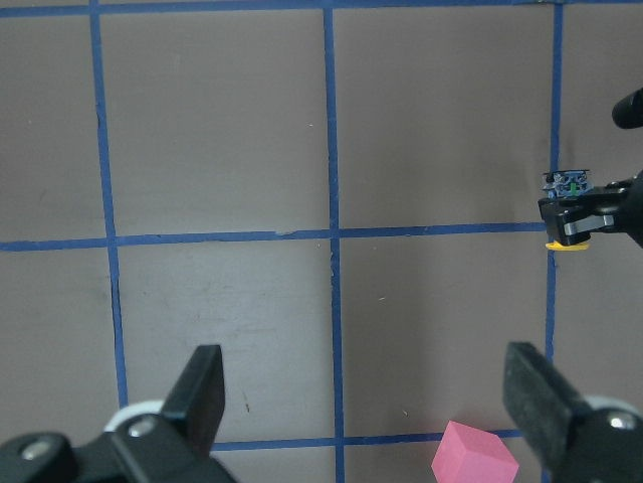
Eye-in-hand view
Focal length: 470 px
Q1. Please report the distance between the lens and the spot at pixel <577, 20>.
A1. About 489 mm.

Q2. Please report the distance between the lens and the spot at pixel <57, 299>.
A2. About 503 mm.

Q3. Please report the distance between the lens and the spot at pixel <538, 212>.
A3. About 508 mm.

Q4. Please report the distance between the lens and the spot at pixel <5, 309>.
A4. About 502 mm.

